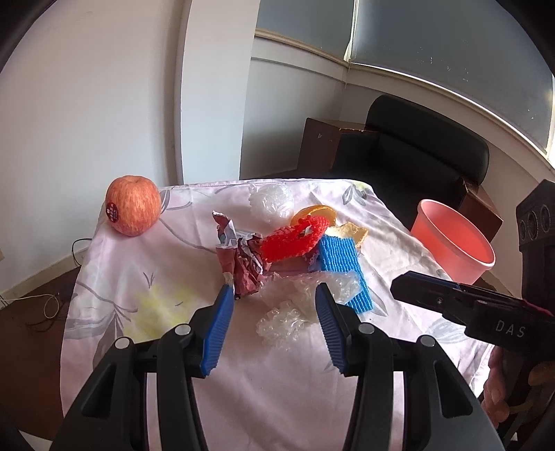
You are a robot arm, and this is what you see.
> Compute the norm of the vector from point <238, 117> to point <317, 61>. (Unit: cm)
I'd say 79.1 centimeters.
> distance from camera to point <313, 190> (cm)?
It's about 38.4 centimeters away.
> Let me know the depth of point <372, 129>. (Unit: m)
Approximately 1.073 meters.
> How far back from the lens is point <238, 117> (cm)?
76.8 centimeters from the camera.
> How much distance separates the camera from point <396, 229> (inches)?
Around 12.8 inches.
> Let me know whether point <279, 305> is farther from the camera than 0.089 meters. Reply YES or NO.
YES.
